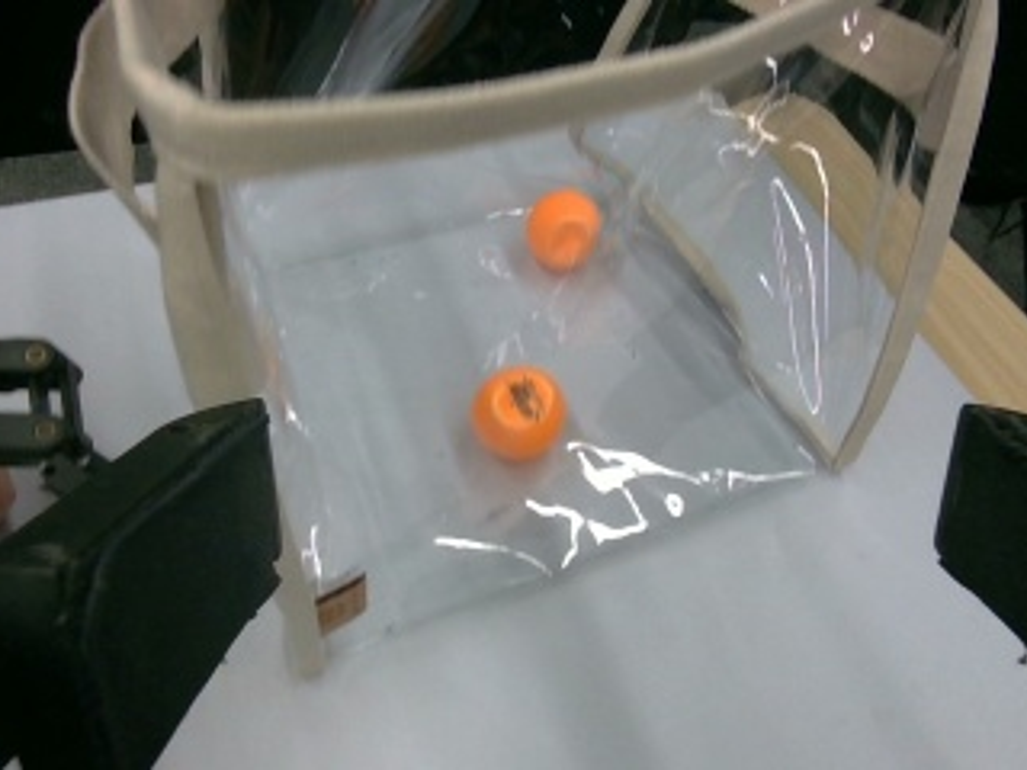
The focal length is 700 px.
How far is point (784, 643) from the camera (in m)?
0.28
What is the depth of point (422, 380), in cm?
33.2
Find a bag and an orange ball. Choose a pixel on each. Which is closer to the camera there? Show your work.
Bag: pixel (518, 210), depth ≈ 40.0 cm
Orange ball: pixel (566, 216), depth ≈ 35.7 cm
Comparison: 35.7 < 40.0
Answer: orange ball
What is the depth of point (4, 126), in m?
1.07
